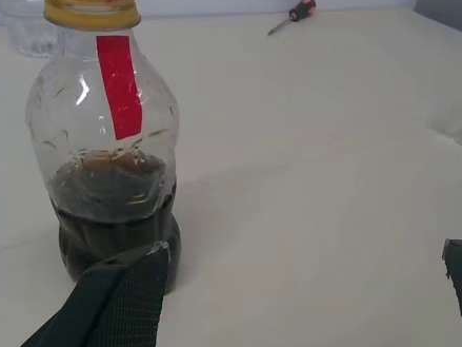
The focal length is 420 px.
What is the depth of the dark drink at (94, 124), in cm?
15.9
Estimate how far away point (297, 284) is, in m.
0.244
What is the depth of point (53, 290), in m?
0.220
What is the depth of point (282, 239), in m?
0.271
